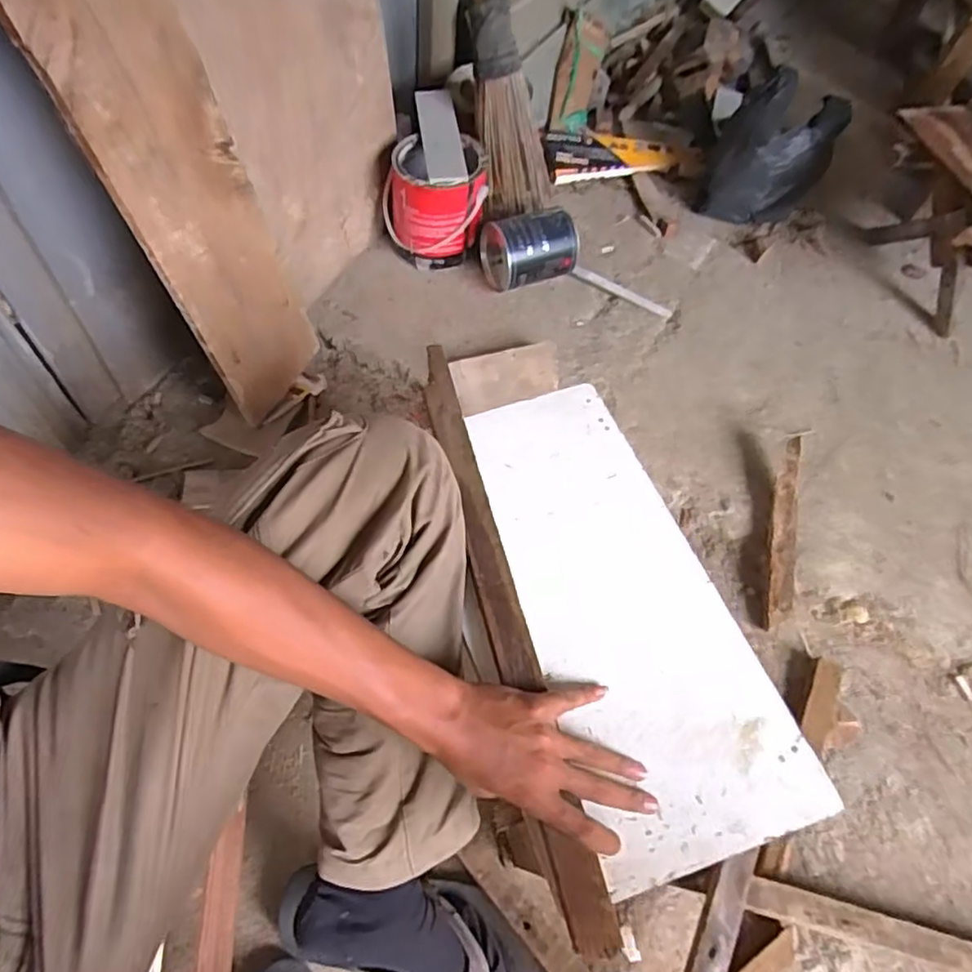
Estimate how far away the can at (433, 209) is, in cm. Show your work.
Edge pixels: (416, 134), (416, 266)
Real size ≈ 22.2 cm
Size in the image = 266 - 134 = 132 px
Focal length ≈ 630 px
Depth = focal length · real size / size in the image = 630 · 22.2 / 132 = 106.0 cm
